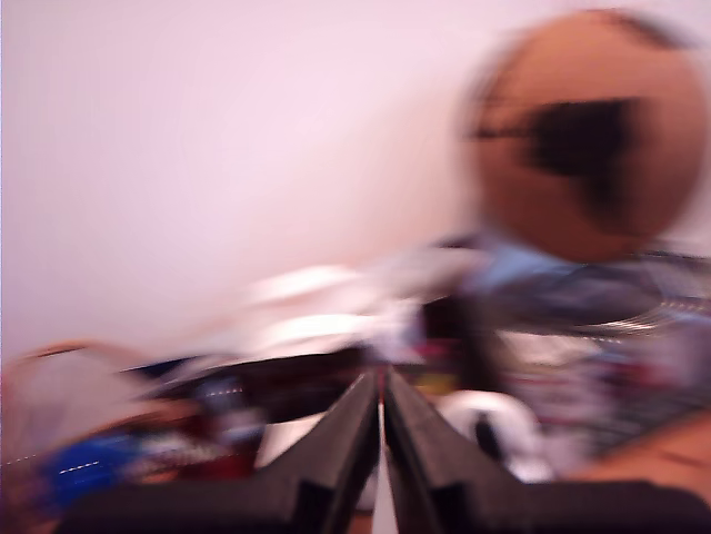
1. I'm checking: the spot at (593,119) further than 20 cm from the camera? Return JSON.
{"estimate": true}
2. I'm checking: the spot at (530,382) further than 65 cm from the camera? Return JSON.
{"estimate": false}
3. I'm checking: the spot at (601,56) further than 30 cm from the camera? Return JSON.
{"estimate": true}
